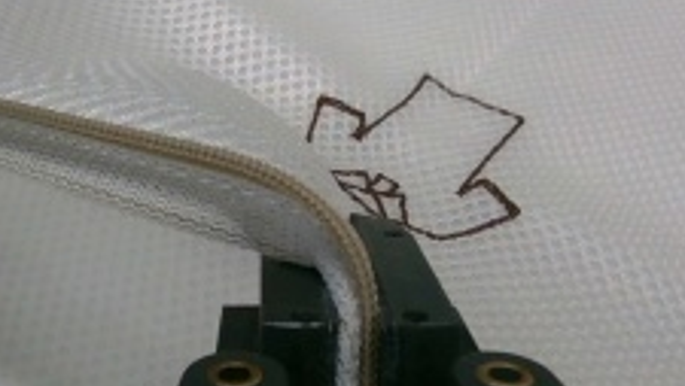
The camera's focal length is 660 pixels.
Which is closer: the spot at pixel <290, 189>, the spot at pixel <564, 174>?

the spot at pixel <290, 189>

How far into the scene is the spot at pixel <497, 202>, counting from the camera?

approximately 17.7 cm

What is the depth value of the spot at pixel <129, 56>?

approximately 19.3 cm

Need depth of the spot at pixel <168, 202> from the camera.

approximately 11.0 cm

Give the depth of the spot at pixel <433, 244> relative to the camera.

approximately 16.6 cm

